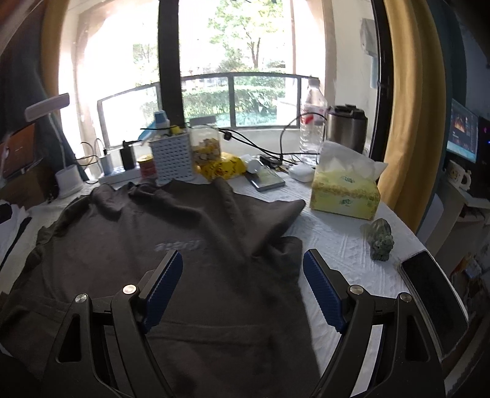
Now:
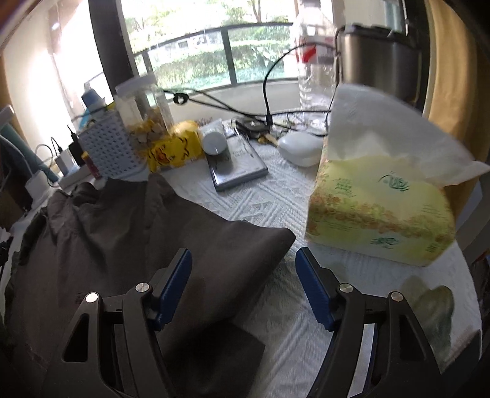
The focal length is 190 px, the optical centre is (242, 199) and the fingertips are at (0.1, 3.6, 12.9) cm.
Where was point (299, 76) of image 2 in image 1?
[300, 131]
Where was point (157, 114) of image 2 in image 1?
[217, 143]
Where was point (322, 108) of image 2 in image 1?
[313, 152]
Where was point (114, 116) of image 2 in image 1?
[186, 137]
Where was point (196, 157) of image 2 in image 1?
[239, 174]
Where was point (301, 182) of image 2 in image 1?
[303, 188]
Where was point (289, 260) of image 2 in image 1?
[303, 216]
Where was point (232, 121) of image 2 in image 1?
[257, 156]
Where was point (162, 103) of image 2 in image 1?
[218, 137]
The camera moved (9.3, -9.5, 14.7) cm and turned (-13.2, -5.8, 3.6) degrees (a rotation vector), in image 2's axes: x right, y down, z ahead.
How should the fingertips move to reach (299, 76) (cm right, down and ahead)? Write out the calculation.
Match in image 1: (300, 131)
Lens distortion: too large to triangulate
Depth by eye ≈ 24.1 cm
Right of the camera ≈ 8.9 cm
Down from the camera ≈ -19.2 cm
From the fingertips = (right, down, depth) - fingertips = (8.9, -19.2, 24.1) - (0.1, 3.6, 12.9) = (8.8, -22.8, 11.2) cm
Between the fingers? no
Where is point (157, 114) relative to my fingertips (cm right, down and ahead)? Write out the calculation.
Match in image 1: (217, 143)
Lens distortion: too large to triangulate
Depth by eye ≈ 23.3 cm
Right of the camera ≈ -12.3 cm
Down from the camera ≈ -12.3 cm
From the fingertips = (right, down, depth) - fingertips = (-12.3, -12.3, 23.3) - (0.1, 3.6, 12.9) = (-12.4, -15.9, 10.4) cm
Between the fingers? no
